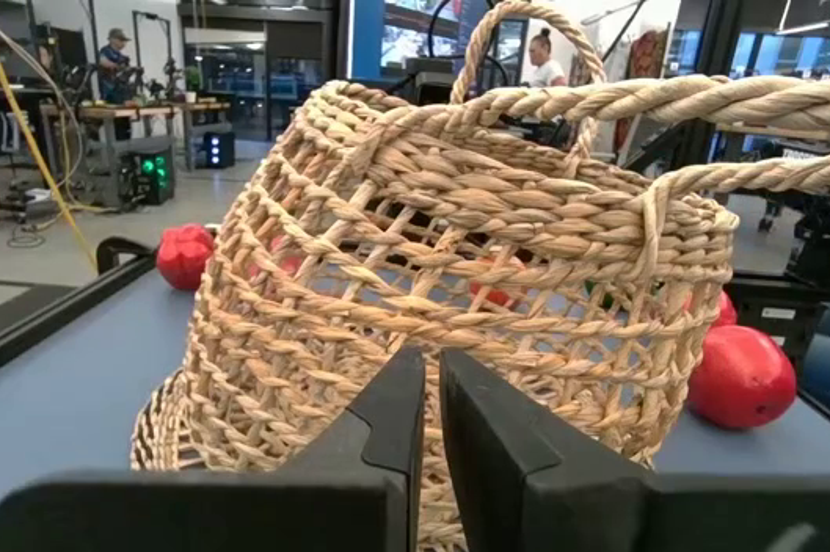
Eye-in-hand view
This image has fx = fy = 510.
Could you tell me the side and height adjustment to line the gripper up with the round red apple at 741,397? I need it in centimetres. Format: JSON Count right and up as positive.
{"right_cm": 27.3, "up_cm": -16.1}
